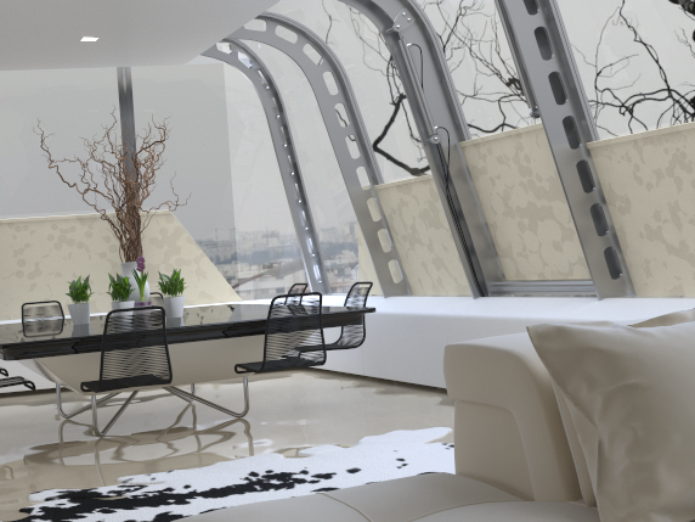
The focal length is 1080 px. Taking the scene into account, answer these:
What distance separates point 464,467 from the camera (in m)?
3.17

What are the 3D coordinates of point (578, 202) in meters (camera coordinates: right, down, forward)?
(1.48, -0.37, 6.84)

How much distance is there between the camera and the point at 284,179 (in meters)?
11.0

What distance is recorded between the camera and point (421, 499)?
110 inches

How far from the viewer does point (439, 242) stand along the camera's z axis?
8982mm

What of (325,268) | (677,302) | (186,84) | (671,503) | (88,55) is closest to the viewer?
(671,503)

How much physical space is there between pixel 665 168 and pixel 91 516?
372 centimetres

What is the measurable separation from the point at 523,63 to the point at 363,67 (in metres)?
2.58

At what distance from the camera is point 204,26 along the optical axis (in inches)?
316

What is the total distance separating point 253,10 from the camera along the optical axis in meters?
7.62

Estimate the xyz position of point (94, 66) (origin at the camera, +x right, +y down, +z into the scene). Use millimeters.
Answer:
(-2171, -1669, 9300)

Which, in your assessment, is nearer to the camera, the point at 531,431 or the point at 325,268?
the point at 531,431

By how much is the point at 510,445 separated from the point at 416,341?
5.73 m

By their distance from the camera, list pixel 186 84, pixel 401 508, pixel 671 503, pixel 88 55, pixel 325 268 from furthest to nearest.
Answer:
pixel 325 268 → pixel 186 84 → pixel 88 55 → pixel 401 508 → pixel 671 503

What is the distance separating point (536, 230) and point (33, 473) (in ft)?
12.3

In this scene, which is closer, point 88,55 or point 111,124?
point 88,55

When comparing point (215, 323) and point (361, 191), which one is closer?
point (215, 323)

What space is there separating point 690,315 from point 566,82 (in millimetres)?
4357

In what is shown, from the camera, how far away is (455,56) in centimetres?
791

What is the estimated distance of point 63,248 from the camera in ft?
35.7

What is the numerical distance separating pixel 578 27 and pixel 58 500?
4.07 metres

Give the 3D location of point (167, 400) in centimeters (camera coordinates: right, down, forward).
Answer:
(-154, 119, 929)

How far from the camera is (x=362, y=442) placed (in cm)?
644
